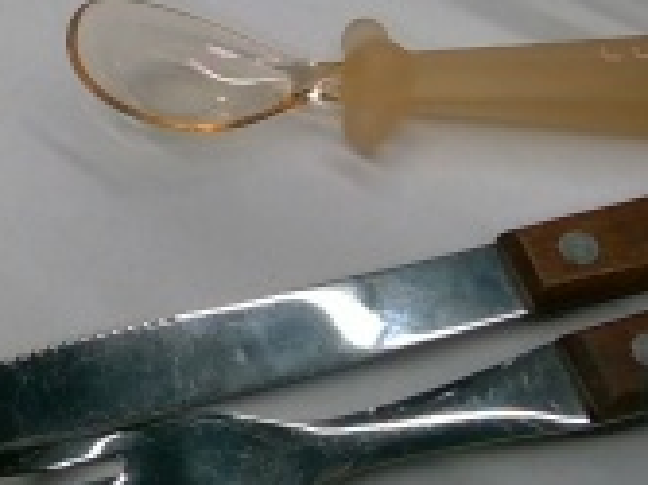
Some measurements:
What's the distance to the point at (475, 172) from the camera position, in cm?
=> approximately 15.3 cm
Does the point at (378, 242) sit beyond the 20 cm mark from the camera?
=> no
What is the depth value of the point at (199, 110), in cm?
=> approximately 15.6 cm
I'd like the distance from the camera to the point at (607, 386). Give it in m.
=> approximately 0.126 m
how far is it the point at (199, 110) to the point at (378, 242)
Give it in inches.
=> approximately 1.6 in
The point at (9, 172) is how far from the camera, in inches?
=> approximately 5.7 in
